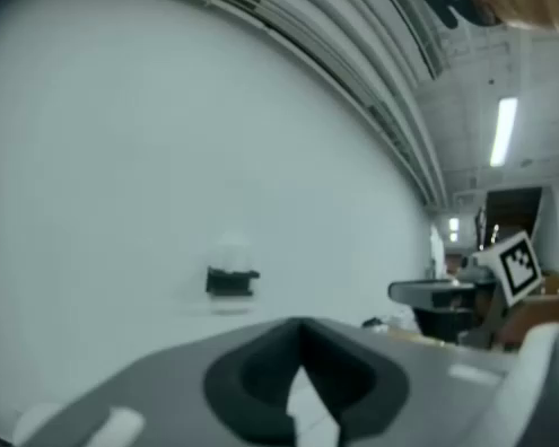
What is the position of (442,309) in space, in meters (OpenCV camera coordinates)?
(0.167, 0.089, 0.117)

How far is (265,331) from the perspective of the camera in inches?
3.30

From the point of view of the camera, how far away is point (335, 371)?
61mm

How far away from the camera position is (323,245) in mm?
1012

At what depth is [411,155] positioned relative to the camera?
1.991 metres

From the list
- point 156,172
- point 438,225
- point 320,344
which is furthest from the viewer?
point 438,225

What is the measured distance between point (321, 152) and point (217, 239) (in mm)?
879

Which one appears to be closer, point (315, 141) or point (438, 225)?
point (315, 141)

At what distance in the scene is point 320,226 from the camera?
1010 millimetres

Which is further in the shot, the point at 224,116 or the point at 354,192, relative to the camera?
the point at 354,192

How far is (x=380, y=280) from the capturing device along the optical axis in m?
1.473

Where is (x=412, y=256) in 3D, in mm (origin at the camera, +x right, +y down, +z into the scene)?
(2226, 546, 2323)

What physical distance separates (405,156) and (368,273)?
77.96 inches

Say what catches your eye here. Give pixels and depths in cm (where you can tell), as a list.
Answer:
- faint roll (232, 248): 60.7 cm
- holder (232, 280)

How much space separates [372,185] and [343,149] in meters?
0.518

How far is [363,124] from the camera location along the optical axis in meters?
1.604

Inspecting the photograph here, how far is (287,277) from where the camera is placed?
2.733 feet

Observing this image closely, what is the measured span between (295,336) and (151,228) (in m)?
0.630
